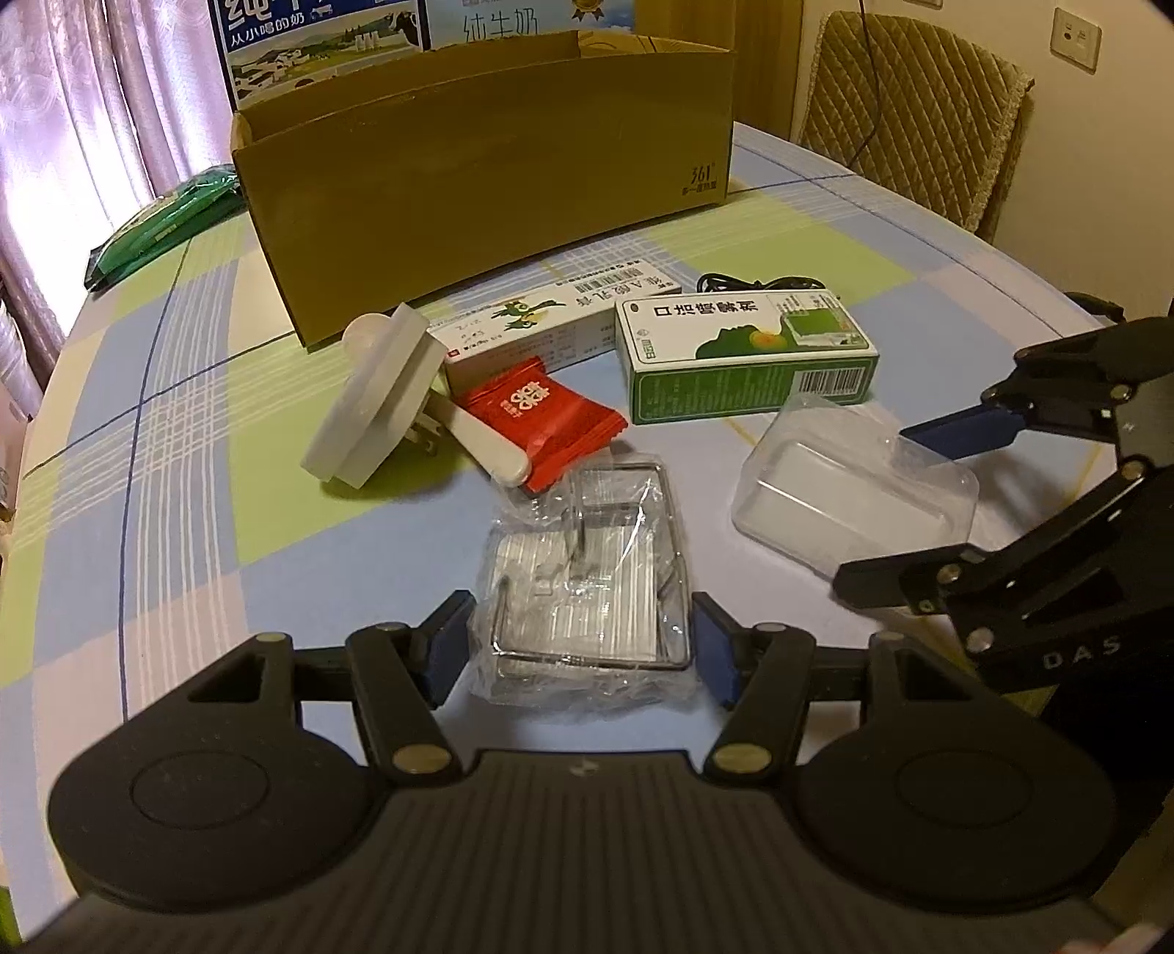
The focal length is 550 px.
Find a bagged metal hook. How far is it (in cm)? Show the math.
Pixel: (588, 580)
Edge pixels: (476, 584), (687, 573)
Apparent size = √((687 - 476)² + (584 - 573)²) = 211 px
Physical size ≈ 6.0 cm
Depth = focal length × physical size / apparent size = 550 × 6.0 / 211 = 15.6 cm
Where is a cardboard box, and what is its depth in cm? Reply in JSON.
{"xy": [485, 169], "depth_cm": 27.4}
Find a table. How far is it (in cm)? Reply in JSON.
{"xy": [184, 440], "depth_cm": 24.7}
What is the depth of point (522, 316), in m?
0.250
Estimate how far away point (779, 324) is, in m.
0.230
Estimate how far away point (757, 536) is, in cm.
19.1
